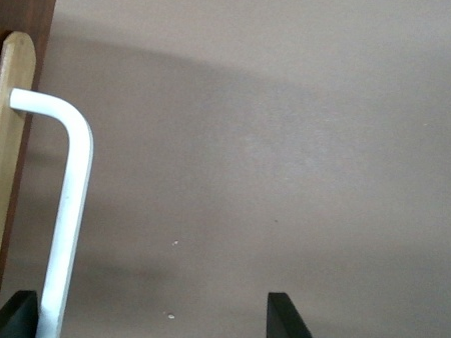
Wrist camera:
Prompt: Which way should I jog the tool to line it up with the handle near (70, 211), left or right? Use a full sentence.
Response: Horizontally, the handle near (70, 211) is offset from the gripper to the left.

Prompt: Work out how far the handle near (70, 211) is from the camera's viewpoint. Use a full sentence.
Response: The estimated depth of the handle near (70, 211) from the camera is 13.8 cm.

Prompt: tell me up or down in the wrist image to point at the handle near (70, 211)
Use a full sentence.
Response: Judging by the wrist camera, the tool tip reaches alignment with the handle near (70, 211) by moving up.

